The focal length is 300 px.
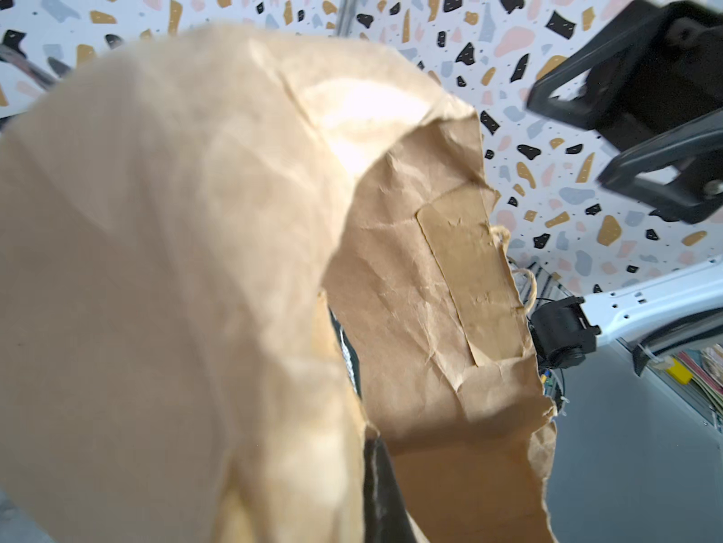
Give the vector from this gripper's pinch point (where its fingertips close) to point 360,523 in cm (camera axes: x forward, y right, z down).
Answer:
(-3.0, -0.1, -0.3)

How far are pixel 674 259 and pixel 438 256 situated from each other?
69.3cm

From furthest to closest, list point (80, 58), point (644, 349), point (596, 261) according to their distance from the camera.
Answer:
point (596, 261), point (644, 349), point (80, 58)

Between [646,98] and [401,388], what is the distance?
0.253 m

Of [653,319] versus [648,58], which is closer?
[648,58]

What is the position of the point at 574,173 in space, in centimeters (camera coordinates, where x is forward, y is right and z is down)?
(64.3, 45.0, -19.1)

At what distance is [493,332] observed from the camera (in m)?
0.234

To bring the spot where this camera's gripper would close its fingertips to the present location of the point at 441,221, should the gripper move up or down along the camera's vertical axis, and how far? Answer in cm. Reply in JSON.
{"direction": "up", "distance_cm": 8.3}

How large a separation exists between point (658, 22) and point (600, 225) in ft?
1.937

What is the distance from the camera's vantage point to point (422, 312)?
0.245 metres

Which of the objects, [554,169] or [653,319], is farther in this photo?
[554,169]

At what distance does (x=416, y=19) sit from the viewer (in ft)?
2.294

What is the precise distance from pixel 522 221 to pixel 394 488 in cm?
78.1

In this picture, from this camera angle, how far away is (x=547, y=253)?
0.731m

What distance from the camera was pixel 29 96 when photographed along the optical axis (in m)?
0.449

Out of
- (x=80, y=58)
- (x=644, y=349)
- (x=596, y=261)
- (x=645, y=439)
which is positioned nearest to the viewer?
(x=80, y=58)

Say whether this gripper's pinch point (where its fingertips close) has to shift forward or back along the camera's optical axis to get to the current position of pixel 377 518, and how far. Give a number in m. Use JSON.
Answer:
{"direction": "back", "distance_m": 0.028}

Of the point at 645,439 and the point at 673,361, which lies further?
the point at 673,361

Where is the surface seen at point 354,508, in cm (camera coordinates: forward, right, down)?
(6.4, -0.2, 4.8)

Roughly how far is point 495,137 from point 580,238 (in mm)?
287

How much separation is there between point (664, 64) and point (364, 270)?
0.219 metres

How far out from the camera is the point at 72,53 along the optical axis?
17.99 inches

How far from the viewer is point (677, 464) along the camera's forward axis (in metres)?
0.527

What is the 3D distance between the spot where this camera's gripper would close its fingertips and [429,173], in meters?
0.135

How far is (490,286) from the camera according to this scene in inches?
8.91

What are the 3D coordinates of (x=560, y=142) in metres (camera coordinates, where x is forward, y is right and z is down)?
(0.636, 0.414, -0.250)

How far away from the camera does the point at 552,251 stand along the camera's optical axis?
2.374 feet
